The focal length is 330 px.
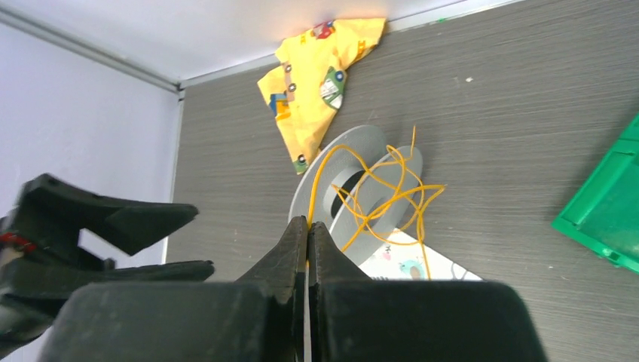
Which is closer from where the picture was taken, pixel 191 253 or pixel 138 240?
pixel 138 240

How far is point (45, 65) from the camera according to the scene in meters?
0.692

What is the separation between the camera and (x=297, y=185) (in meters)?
0.639

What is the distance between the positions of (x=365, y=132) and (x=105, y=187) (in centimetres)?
69.1

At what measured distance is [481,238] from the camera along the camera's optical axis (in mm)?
454

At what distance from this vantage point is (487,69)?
0.477 meters

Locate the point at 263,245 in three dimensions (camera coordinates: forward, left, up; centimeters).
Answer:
(66.6, 10.6, -12.3)

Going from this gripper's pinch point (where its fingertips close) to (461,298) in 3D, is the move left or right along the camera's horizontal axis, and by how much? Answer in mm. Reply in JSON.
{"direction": "right", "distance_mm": 18}

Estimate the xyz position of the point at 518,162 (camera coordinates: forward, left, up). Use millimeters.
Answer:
(441, -277, 31)

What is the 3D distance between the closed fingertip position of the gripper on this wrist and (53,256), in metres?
0.198

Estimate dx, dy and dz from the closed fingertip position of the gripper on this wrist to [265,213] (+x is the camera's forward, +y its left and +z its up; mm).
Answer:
(524, 100, -39)

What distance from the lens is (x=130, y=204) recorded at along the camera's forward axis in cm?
27.5

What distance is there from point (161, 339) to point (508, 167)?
504mm

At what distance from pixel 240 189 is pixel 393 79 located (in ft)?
1.284

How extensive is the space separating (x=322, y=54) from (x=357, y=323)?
633 millimetres

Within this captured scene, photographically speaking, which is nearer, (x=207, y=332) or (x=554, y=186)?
(x=207, y=332)

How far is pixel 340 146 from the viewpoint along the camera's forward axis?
0.387 metres

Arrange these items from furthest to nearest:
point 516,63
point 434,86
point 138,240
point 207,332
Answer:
point 434,86 → point 516,63 → point 138,240 → point 207,332

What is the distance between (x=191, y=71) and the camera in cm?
85.6

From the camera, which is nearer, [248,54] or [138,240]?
[138,240]

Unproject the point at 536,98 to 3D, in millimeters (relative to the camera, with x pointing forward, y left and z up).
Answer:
(439, -300, 118)

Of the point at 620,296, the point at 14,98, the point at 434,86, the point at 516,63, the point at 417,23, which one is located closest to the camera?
the point at 620,296

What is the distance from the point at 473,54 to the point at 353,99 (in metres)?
0.204

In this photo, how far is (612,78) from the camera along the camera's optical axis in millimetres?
398

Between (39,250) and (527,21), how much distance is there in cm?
60.9

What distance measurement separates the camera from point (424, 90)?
1.722 ft

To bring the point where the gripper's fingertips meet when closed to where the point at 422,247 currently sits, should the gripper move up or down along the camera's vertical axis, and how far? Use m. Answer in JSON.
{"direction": "down", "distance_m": 0.077}
